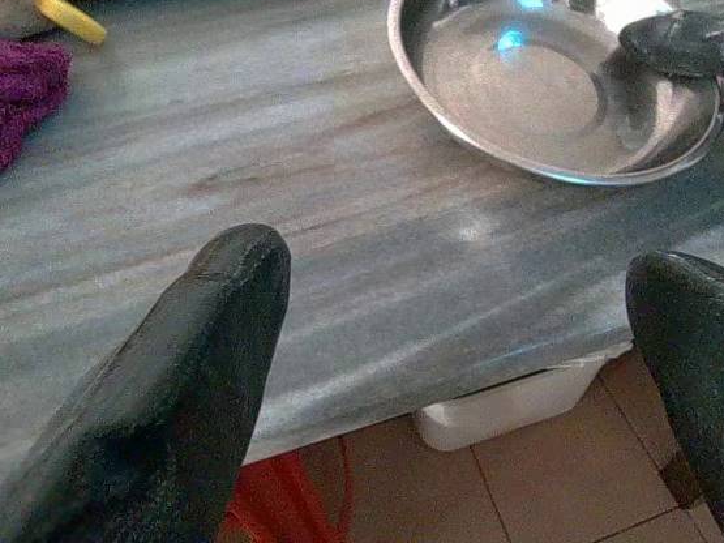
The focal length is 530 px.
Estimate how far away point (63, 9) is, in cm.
26.5
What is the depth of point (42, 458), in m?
0.05
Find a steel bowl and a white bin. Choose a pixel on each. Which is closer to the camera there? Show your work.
Steel bowl: pixel (505, 26), depth ≈ 28.4 cm
White bin: pixel (453, 424), depth ≈ 75.4 cm
Comparison: 28.4 < 75.4
Closer: steel bowl
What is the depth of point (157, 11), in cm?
33.8
